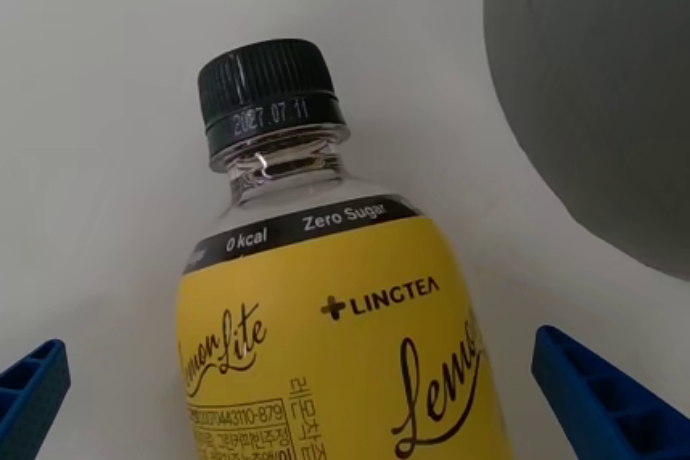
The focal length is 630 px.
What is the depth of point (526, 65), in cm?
16.2
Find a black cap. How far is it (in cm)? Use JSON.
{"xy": [267, 94], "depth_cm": 13.1}
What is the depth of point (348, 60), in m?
0.184
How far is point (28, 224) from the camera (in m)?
0.168
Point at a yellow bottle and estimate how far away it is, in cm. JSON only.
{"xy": [359, 410], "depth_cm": 10.5}
